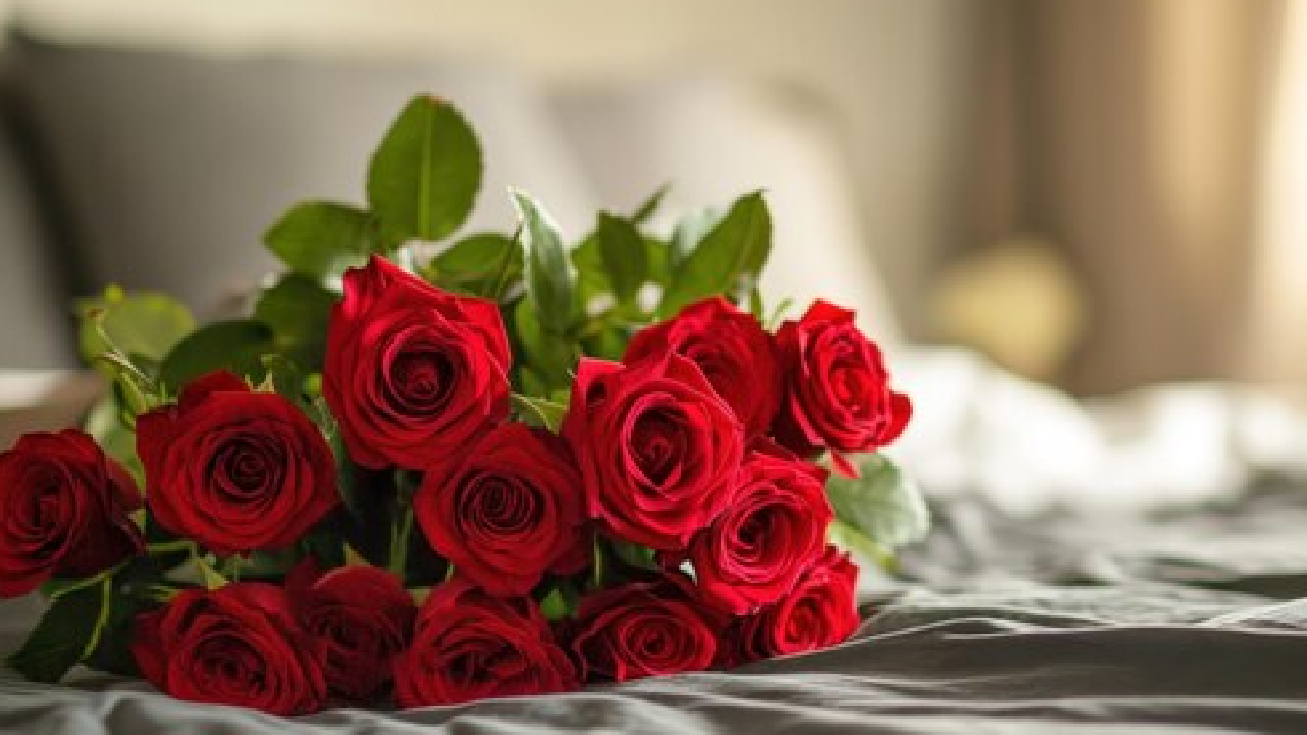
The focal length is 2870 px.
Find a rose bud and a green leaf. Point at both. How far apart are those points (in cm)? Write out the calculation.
Rose bud: at (413, 368), depth ≈ 88.6 cm
Green leaf: at (424, 174), depth ≈ 98.1 cm
Gap across the image ≈ 6.9 cm
Depth gap = 98.1 − 88.6 = 9.5 cm
Straight-line distance = √(gap across the image² + depth gap²) = √(6.9² + 9.5²) = 11.7 cm
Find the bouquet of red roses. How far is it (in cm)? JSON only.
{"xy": [459, 464], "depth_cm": 88.9}
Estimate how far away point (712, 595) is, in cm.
90.1
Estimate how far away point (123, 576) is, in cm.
92.1
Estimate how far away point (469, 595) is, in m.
0.90
